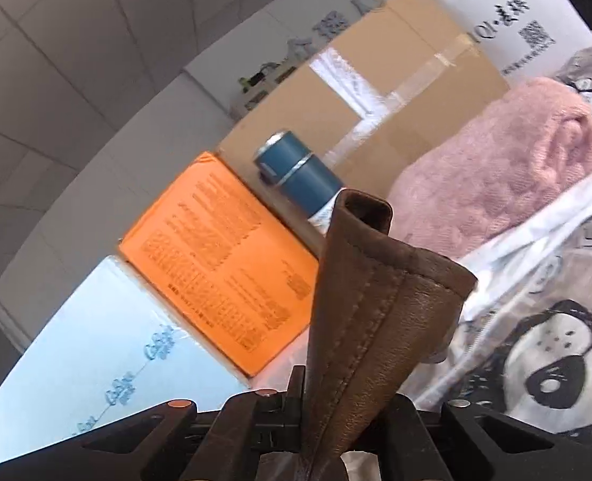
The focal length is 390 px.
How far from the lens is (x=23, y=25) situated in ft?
5.319

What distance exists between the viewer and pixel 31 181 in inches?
122.63

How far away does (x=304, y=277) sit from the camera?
57.5 centimetres

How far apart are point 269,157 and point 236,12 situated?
404.4 centimetres

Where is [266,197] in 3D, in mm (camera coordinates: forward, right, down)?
(566, -42, -62)

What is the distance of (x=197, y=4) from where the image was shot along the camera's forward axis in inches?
119.69

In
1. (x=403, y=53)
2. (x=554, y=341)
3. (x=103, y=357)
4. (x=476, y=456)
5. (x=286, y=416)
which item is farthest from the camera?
(x=403, y=53)

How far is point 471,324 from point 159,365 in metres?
0.409

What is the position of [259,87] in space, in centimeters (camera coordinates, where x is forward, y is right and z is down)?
(377.5, -37.2, -154.1)

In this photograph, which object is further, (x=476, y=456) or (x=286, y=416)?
(x=286, y=416)

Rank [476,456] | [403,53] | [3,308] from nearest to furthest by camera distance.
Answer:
[476,456] < [403,53] < [3,308]

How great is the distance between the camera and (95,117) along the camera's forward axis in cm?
332.4

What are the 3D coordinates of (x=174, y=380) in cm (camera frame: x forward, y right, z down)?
(50.3, -16.8, 18.8)

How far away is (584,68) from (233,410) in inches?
22.14

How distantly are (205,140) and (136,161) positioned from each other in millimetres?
775

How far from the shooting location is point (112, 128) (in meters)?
3.783

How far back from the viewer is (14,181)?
9.229 ft

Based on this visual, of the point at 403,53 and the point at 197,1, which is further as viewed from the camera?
the point at 197,1

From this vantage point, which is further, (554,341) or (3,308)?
(3,308)

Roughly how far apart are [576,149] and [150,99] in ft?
14.427

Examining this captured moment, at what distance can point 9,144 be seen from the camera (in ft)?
7.883

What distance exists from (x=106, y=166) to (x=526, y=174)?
4351 mm

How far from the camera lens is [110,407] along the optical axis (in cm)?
47.0
